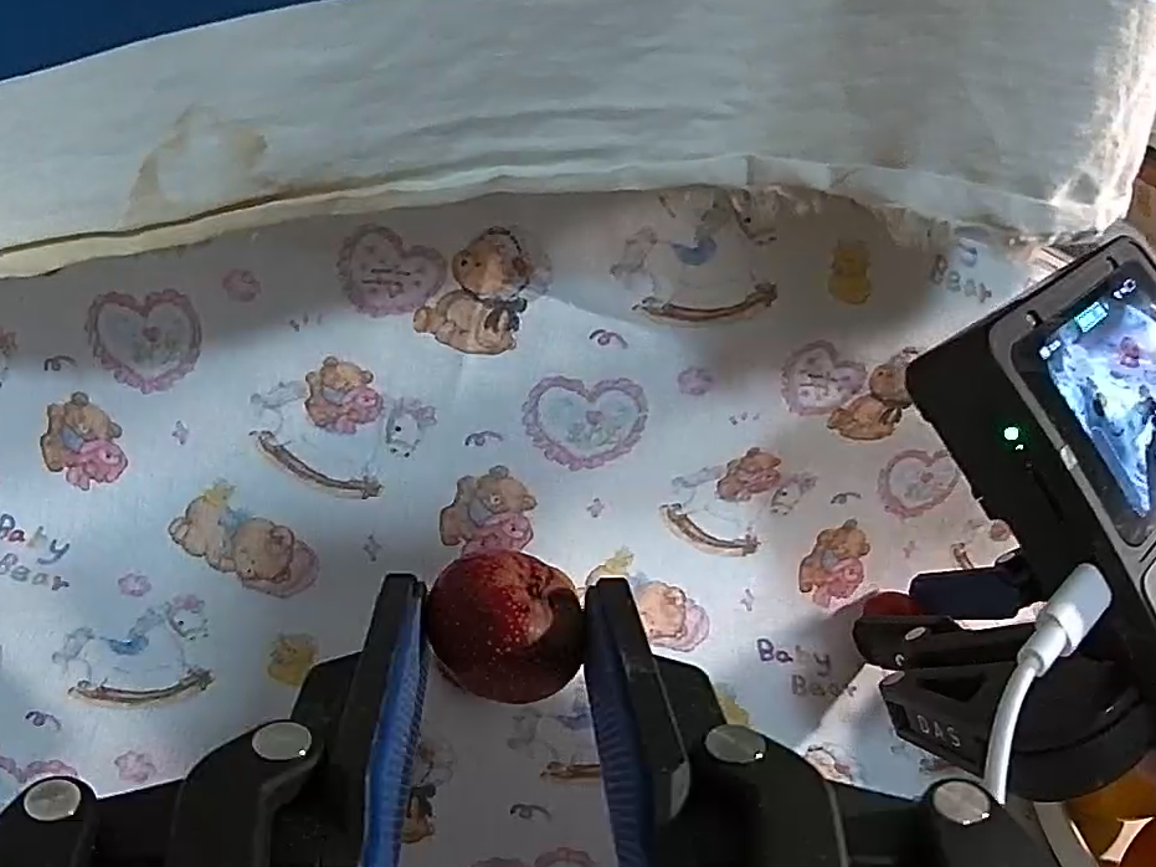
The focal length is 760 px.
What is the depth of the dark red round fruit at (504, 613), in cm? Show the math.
Real span ~ 2.4 cm
Edge pixels: (504, 549), (504, 703)
Apparent span = 703 - 549 = 154 px
Distance = focal length * real span / apparent span = 760 * 2.4 / 154 = 11.8 cm
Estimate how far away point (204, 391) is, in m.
0.214
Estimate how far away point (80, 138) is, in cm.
12.7
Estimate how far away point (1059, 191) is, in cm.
9.8
